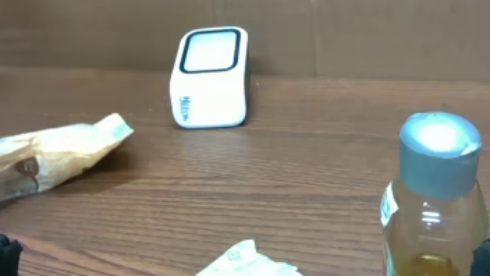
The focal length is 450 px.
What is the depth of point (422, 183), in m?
0.177
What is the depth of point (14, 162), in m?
0.421
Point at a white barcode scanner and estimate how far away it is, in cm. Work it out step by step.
Location: (212, 70)
Endpoints: (171, 77), (248, 77)
Size in pixels = 248 - 171 = 77 px
Physical size ~ 9.2 cm
Depth = focal length * physical size / size in pixels = 450 * 9.2 / 77 = 53.8 cm
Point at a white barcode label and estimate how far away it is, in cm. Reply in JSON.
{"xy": [389, 202], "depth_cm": 19.5}
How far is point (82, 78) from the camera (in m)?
0.747
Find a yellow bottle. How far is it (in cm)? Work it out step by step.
Location: (435, 220)
Endpoints: (384, 230), (486, 230)
Size in pixels = 486 - 384 = 102 px
Physical size ~ 4.1 cm
Depth = focal length * physical size / size in pixels = 450 * 4.1 / 102 = 18.1 cm
